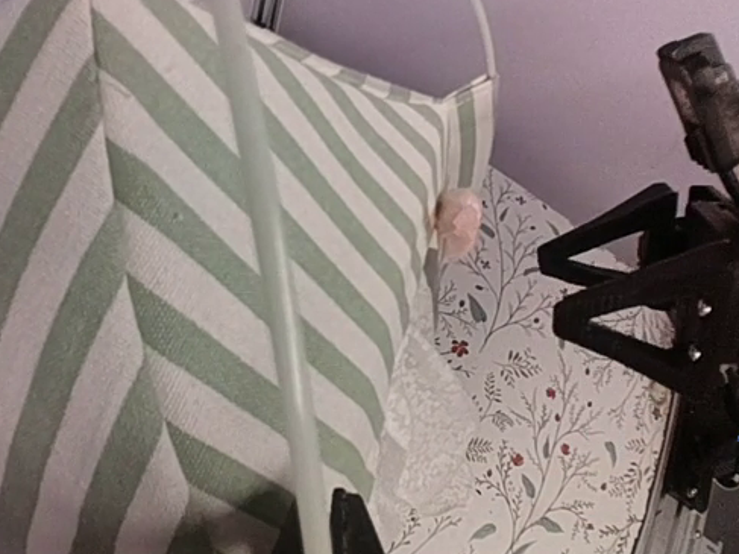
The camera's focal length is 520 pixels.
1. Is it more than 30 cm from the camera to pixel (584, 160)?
yes
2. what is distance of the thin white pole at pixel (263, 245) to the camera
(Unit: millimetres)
approximately 100 mm
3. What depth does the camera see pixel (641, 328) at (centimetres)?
approximately 54 cm
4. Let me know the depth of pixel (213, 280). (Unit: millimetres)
approximately 89 mm
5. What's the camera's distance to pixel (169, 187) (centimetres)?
approximately 8 cm
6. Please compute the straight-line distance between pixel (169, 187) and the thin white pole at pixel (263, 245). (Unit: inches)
approximately 1 in
